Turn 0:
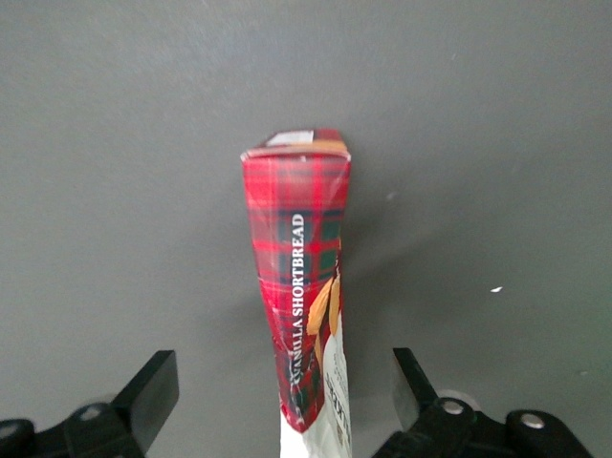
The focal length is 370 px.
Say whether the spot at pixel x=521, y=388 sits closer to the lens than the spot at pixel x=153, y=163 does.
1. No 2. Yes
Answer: 1
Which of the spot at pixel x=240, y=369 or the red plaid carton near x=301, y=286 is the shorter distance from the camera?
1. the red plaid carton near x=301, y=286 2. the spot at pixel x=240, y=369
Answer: 1
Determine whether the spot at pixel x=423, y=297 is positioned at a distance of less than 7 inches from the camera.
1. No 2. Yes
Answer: 1
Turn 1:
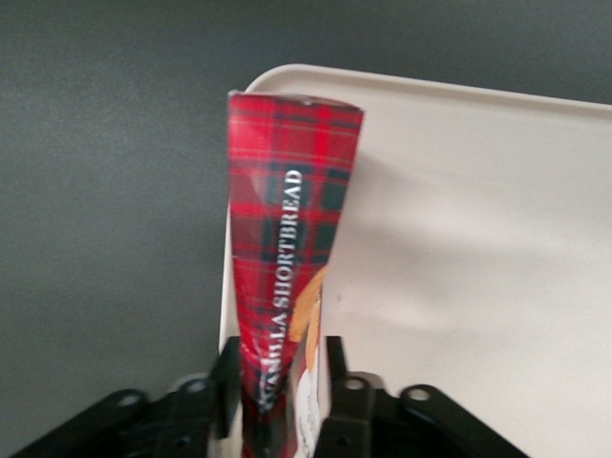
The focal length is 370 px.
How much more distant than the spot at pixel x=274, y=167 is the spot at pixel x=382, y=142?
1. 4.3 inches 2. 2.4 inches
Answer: 1
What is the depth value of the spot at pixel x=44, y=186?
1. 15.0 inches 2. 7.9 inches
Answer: 2
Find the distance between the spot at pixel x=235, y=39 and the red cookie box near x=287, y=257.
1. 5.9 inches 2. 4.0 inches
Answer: 1
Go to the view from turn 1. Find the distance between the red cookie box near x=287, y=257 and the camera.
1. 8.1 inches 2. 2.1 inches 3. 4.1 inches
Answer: 3
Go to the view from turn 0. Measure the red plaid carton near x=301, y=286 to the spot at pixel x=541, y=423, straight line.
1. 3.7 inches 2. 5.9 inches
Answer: 1
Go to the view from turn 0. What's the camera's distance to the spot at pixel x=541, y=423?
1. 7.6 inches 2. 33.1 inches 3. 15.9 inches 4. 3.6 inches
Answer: 4
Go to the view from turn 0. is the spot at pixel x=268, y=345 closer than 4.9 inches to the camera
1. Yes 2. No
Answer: 2
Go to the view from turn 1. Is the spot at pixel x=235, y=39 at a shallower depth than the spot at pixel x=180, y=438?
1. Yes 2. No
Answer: 2
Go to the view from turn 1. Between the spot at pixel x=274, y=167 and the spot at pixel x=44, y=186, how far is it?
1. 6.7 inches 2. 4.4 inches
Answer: 1
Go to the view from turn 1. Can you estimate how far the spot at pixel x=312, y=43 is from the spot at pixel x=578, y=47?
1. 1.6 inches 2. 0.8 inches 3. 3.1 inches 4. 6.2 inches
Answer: 4
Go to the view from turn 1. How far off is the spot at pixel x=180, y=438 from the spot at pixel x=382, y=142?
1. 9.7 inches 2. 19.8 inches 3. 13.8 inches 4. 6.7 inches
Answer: 4
